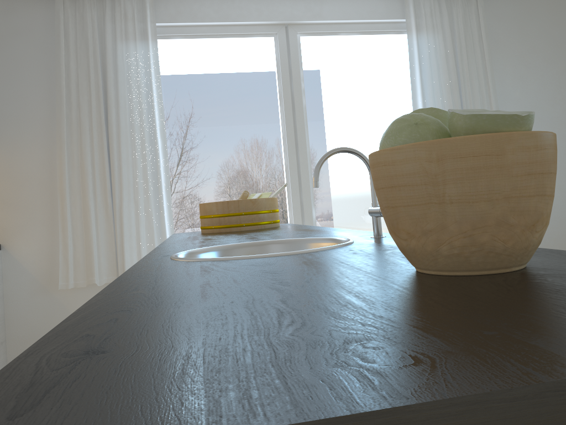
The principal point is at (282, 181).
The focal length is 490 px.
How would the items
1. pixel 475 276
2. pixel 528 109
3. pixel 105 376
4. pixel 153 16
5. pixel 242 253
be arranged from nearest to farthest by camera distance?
pixel 105 376, pixel 475 276, pixel 242 253, pixel 153 16, pixel 528 109

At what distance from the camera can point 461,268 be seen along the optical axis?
0.51 m

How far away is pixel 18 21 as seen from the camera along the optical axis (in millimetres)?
3441

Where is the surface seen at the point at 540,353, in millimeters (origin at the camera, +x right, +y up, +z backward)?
(135, -90, -256)

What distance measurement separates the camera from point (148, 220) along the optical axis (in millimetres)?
3400

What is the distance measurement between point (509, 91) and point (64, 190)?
11.6 ft

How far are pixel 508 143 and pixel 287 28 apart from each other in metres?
3.60

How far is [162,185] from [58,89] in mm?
973

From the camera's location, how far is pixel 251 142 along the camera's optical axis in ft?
12.3

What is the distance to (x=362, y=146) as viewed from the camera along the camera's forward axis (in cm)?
391

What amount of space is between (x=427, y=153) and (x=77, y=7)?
3.59m

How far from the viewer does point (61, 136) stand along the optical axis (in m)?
3.37

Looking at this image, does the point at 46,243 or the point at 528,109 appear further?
the point at 528,109

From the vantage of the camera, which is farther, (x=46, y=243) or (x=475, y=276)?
(x=46, y=243)

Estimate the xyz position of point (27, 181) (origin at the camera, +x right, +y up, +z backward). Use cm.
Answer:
(-176, 0, -338)

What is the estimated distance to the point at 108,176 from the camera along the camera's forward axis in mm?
3390

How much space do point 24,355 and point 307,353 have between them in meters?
0.20

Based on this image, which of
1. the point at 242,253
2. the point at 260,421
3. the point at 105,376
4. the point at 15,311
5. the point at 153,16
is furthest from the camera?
the point at 153,16

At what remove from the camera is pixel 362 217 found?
388 centimetres

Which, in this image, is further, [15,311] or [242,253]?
[15,311]

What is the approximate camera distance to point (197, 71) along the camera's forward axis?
373cm

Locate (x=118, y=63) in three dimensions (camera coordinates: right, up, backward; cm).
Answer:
(-117, 83, -345)

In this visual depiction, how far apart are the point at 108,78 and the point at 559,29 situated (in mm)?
3723
